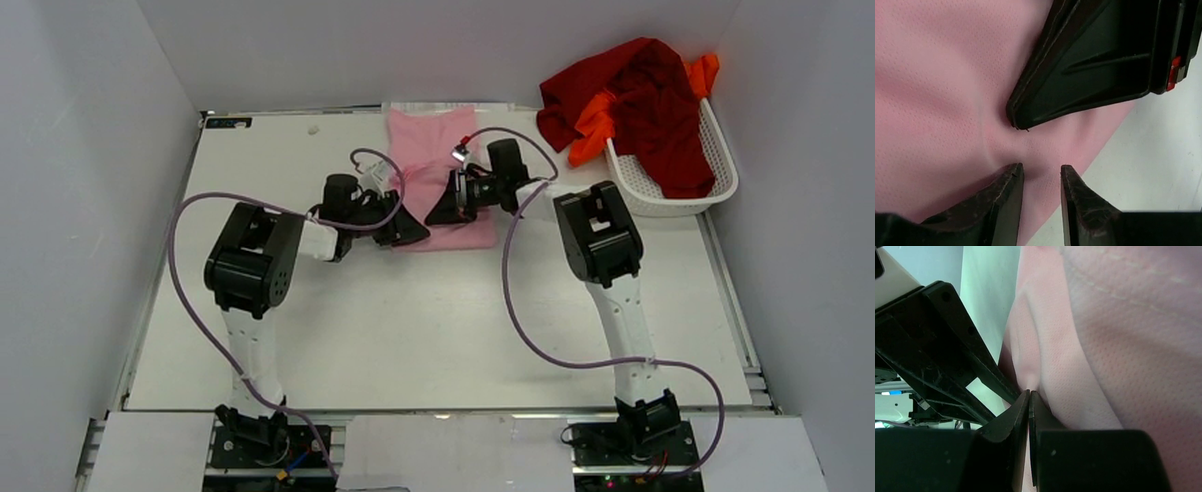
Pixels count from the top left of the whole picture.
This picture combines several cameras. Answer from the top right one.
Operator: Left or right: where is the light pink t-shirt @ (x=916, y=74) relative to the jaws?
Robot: left
